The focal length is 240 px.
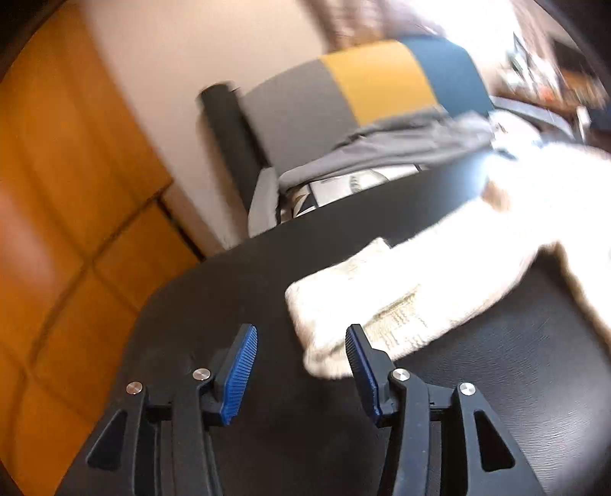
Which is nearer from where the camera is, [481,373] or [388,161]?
[481,373]

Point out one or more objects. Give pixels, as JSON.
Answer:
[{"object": "cream knit sweater", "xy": [477, 244]}, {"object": "black table", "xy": [497, 401]}]

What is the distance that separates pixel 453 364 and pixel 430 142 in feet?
2.30

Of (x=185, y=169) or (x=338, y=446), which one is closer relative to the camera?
(x=338, y=446)

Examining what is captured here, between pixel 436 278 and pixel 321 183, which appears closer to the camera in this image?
pixel 436 278

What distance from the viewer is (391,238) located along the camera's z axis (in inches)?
10.23

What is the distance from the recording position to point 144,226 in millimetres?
784

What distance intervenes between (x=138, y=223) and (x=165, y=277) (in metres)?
0.25

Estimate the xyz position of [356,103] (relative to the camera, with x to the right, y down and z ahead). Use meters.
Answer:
(0.217, -0.627, 0.735)

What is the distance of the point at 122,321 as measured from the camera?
1.817ft

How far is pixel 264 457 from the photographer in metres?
0.14

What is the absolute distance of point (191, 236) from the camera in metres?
1.06

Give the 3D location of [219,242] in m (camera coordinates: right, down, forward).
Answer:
(-0.492, -0.137, 1.365)

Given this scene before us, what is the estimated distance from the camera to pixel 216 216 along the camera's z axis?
1.31m

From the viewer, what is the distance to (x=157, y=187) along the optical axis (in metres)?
0.94

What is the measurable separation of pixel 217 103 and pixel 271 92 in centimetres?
26.4

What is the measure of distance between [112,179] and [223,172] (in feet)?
2.00

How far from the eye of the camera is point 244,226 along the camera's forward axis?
1.35 metres
